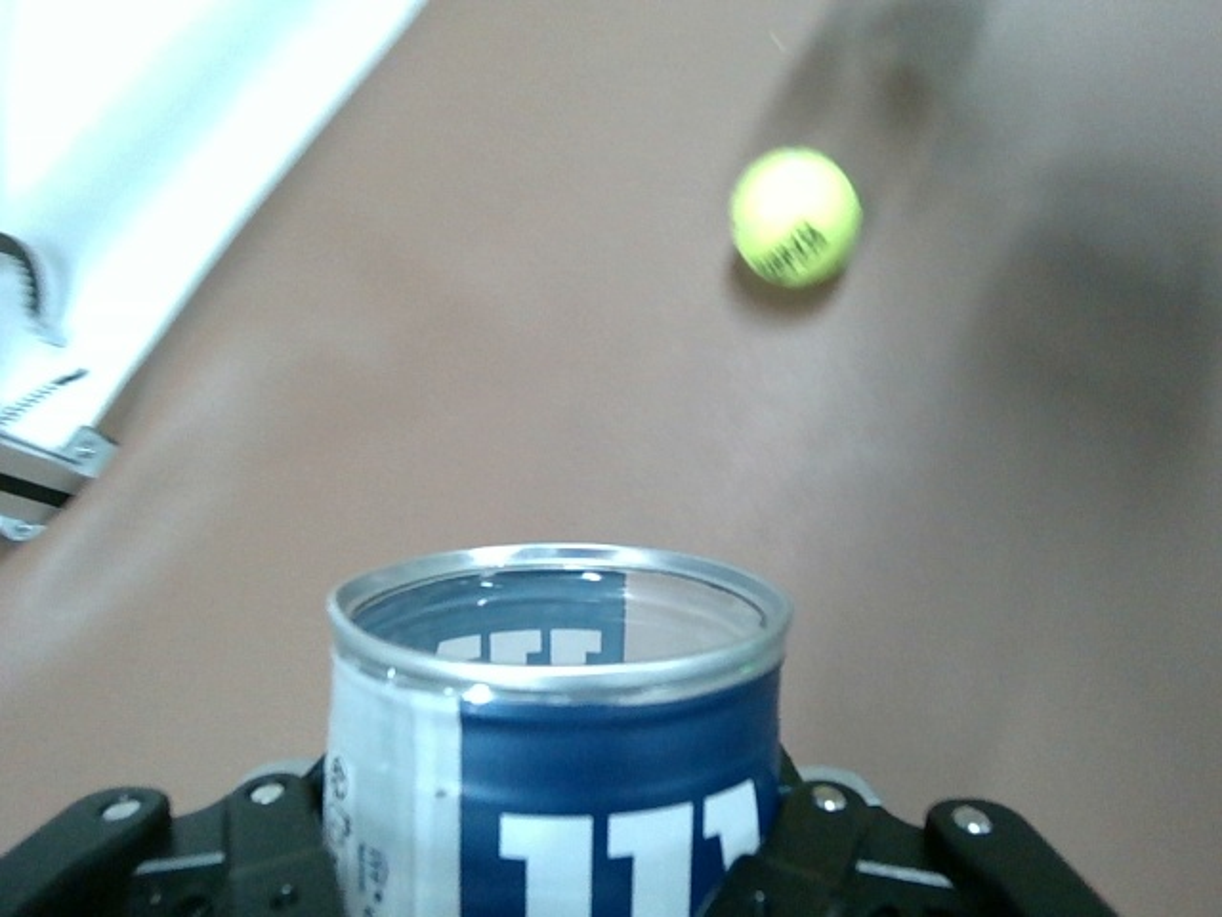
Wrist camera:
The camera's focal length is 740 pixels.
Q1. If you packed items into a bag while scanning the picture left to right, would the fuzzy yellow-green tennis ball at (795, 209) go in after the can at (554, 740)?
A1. yes

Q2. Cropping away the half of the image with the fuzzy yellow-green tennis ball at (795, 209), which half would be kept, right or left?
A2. left

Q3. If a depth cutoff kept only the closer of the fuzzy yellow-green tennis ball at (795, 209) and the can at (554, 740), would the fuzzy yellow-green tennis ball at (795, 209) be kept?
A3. no

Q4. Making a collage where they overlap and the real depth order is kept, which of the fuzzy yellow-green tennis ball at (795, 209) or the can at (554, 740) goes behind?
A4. the fuzzy yellow-green tennis ball

